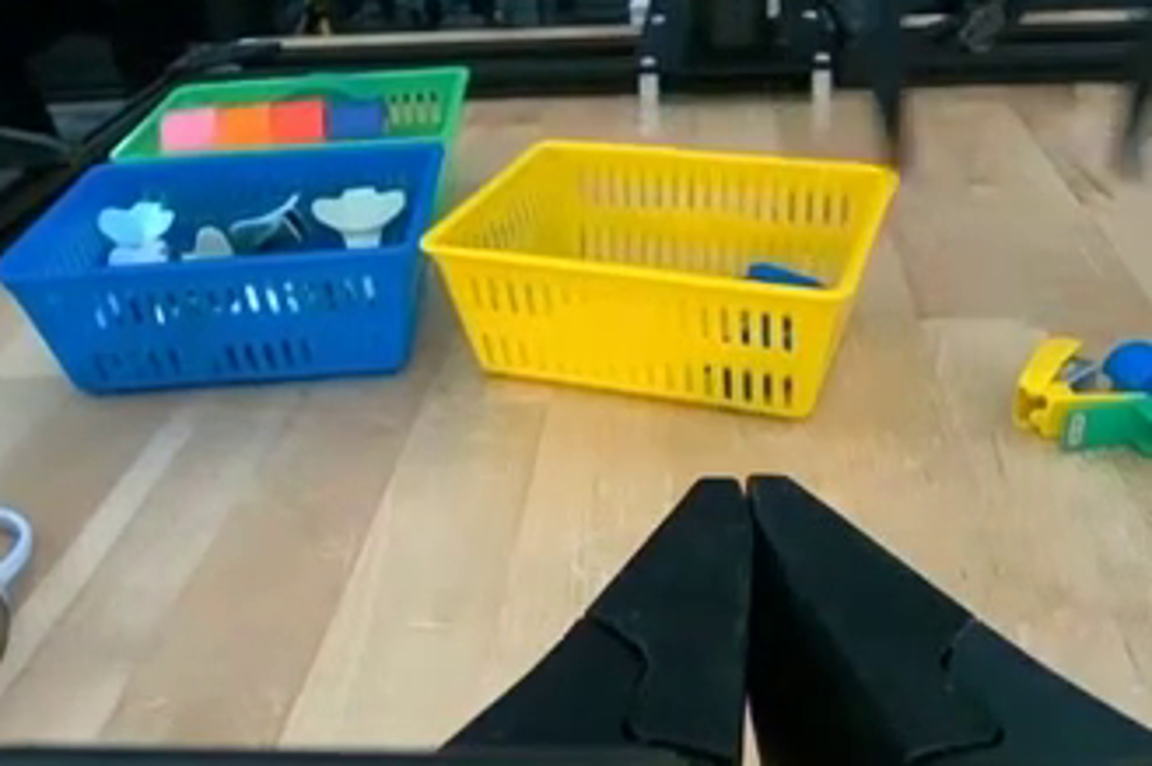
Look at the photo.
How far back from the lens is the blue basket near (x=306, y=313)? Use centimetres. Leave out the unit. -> 40.9
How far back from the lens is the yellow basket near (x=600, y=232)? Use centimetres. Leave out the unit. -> 50.5
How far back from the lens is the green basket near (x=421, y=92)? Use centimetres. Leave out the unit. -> 58.7
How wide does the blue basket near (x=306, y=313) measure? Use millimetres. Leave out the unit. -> 145
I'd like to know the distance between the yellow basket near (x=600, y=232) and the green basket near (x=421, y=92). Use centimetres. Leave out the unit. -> 14.8
